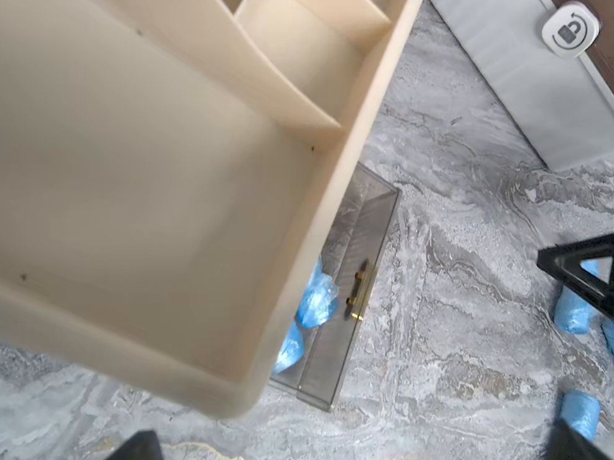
<question>For the fingertips to meet the beige organizer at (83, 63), what sideways, vertical and forward/back shift is required?</question>
<answer>0.089 meters left, 0.069 meters up, 0.079 meters forward.</answer>
